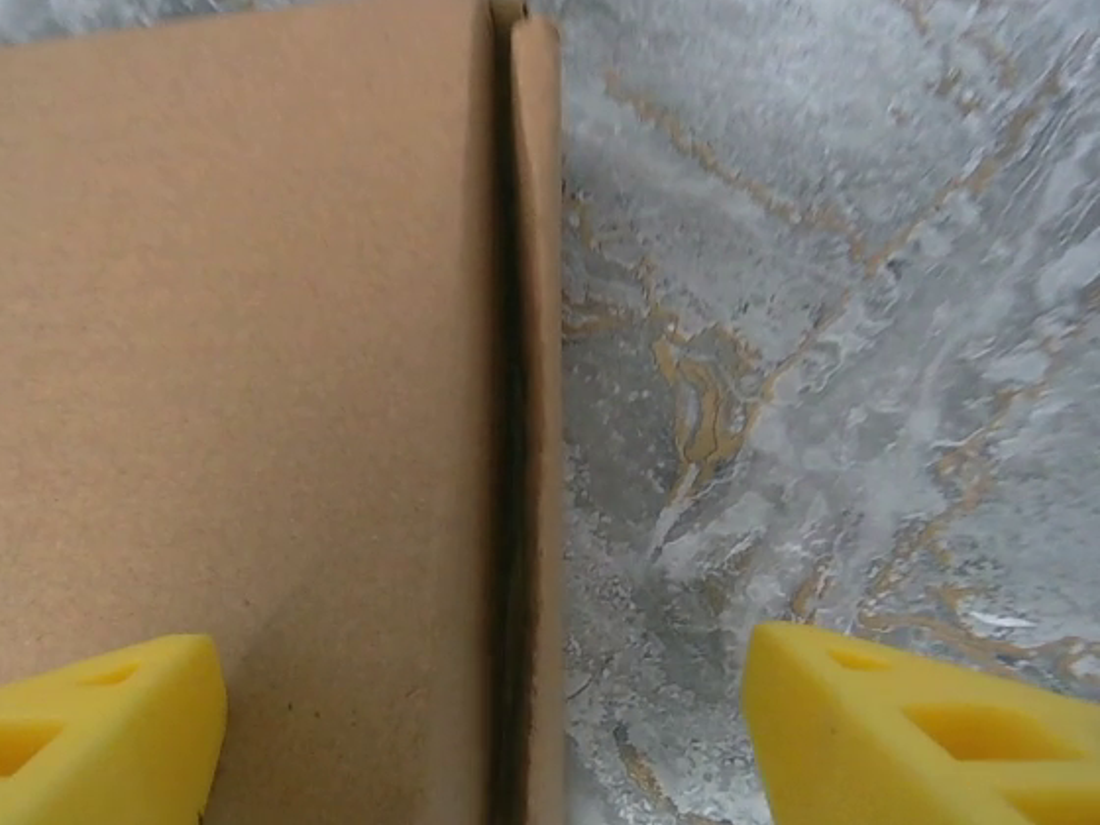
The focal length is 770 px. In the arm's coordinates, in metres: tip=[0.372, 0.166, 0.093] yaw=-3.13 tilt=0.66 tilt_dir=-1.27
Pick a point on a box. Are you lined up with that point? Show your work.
Box: pixel (203, 285)
Going straight down, the gripper lands at: (556, 601)
Error right in the picture: about -0.045 m
Error up in the picture: about 0.055 m
Picture right, in the arm's axes = (cos(yaw), sin(yaw)) = (cos(-3.13), sin(-3.13)) = (-1.000, -0.012)
Picture up, in the arm's axes = (-sin(yaw), cos(yaw)) = (0.012, -1.000)
Move = error right * picture right + error up * picture up = -0.045 * (-1.000, -0.012) + 0.055 * (0.012, -1.000) = (0.046, -0.054) m
New position = tip + move = (0.372, 0.166) + (0.046, -0.054) = (0.418, 0.112) m
Distance to move = sqrt(0.046^2 + (-0.054)^2) = 0.071 m
Lined up (within 0.02 m)? 0.071 >= 0.02, so no
